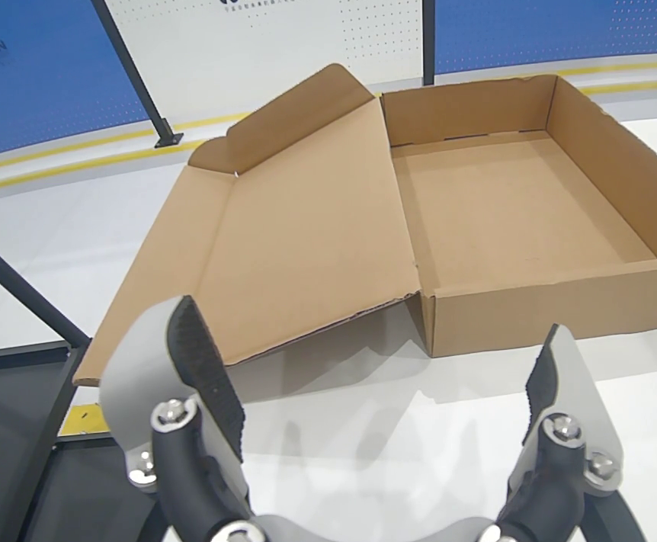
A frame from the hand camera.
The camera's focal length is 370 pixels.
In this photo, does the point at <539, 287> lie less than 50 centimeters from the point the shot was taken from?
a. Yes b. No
a
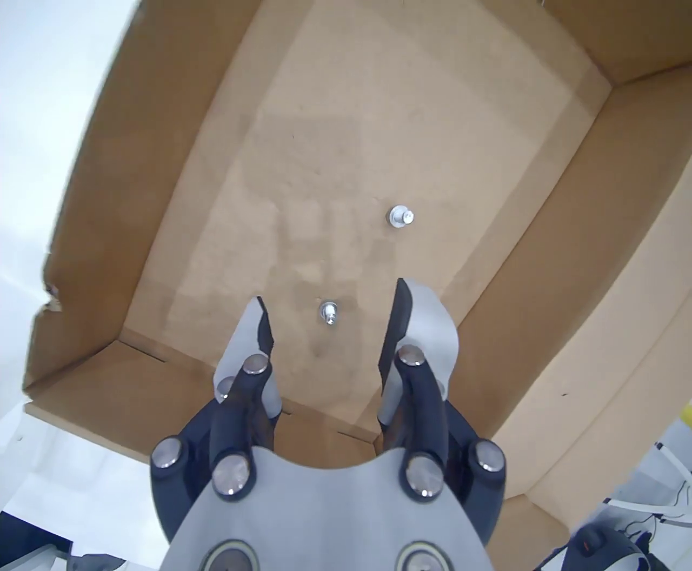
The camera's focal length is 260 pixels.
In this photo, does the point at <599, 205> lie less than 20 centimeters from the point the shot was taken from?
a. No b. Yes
b
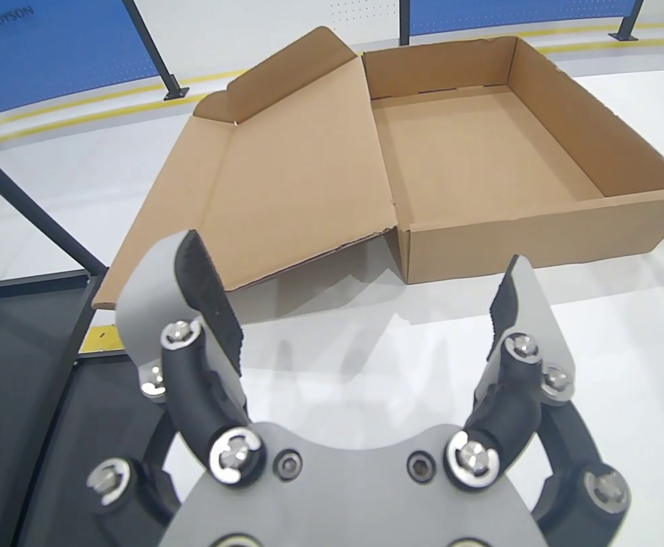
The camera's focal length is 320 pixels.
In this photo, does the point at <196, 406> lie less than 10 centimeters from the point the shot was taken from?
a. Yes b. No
a
